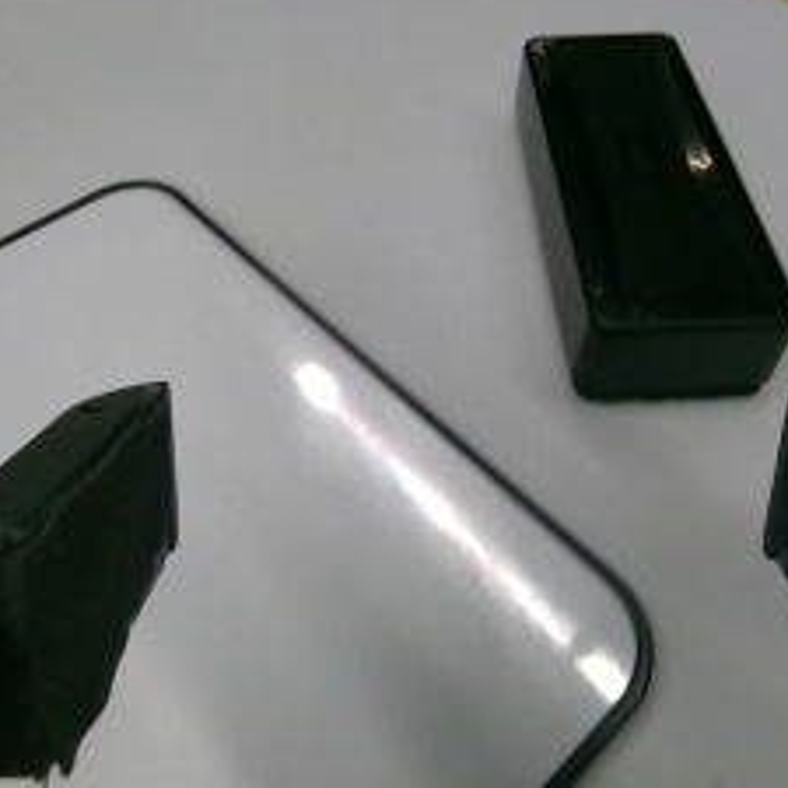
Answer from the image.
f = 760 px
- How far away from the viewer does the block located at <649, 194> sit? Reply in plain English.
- The camera is separated from the block located at <649, 194> by 19.5 cm.
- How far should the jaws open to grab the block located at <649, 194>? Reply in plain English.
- The real width of the block located at <649, 194> is roughly 5.0 cm.
